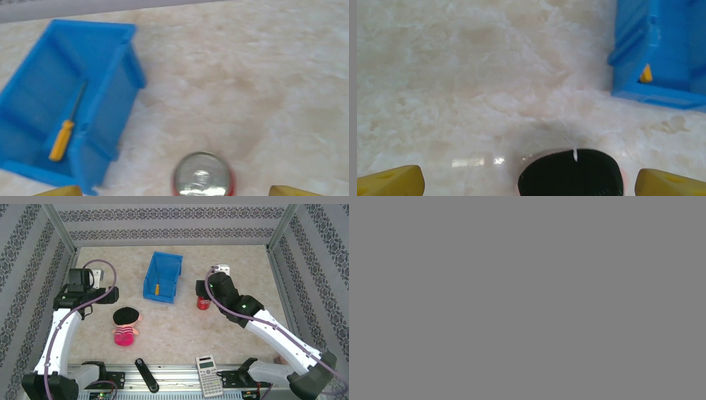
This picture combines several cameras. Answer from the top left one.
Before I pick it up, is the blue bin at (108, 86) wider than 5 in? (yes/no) yes
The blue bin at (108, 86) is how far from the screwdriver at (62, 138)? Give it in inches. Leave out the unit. 5.6
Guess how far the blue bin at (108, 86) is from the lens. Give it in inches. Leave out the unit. 12.6
